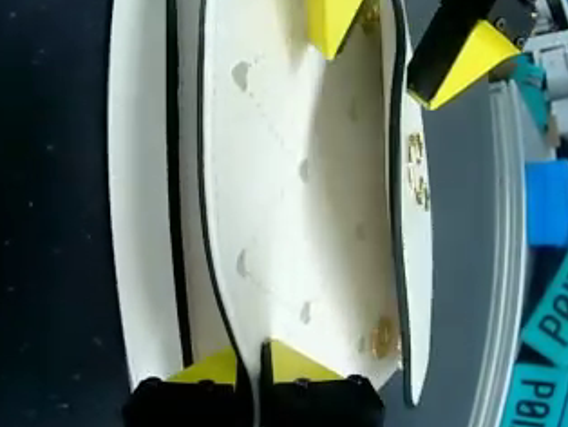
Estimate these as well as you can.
Euclidean the surface at (104, 408)–the surface at (444, 196)	30 cm
Euclidean the surface at (47, 353)–the surface at (122, 147)	7 cm
depth reading for the surface at (225, 46)	9 cm
camera depth of the surface at (122, 147)	12 cm
more distant of the surface at (444, 196) / the surface at (47, 353)	the surface at (444, 196)
farther from viewpoint the surface at (64, 58) vs the surface at (172, 40)	the surface at (172, 40)
measured depth of the surface at (104, 408)	11 cm
the surface at (64, 58) to the surface at (172, 40) straight line	4 cm
